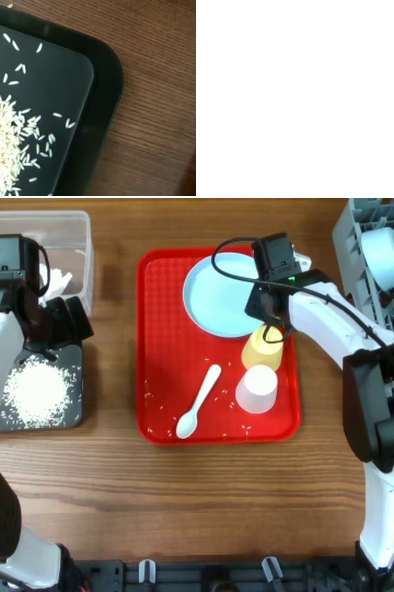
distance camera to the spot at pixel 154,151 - 23.5 centimeters
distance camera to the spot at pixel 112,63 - 21.5 centimeters
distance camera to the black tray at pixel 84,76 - 21.3 centimeters
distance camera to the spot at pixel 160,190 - 24.2 centimeters
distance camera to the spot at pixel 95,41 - 21.1 centimeters
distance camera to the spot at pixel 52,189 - 22.4 centimeters
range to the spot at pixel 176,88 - 22.9 centimeters
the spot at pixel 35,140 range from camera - 21.5 centimeters
